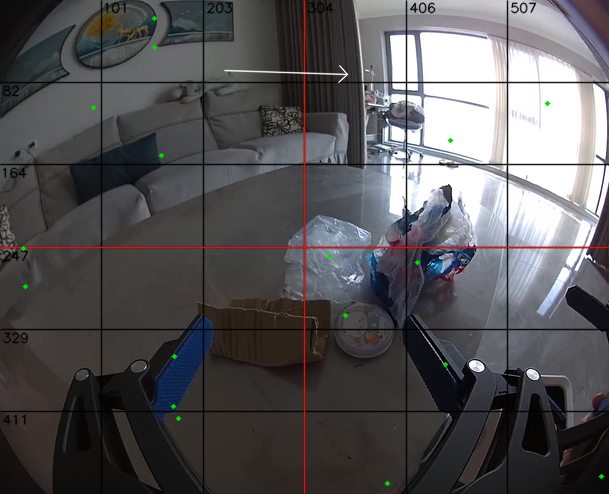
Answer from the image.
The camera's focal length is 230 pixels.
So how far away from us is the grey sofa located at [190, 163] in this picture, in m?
1.15m

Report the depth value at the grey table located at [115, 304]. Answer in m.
0.25m

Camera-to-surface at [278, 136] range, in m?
1.62m

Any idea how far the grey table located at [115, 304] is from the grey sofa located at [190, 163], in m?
1.14m

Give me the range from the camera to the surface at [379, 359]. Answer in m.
0.19m

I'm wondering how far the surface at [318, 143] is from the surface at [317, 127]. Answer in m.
0.32m

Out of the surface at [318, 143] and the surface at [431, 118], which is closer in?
The surface at [318, 143]

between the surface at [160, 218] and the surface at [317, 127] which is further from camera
The surface at [317, 127]

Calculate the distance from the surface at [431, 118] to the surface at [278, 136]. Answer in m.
2.79m

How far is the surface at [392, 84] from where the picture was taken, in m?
2.92m

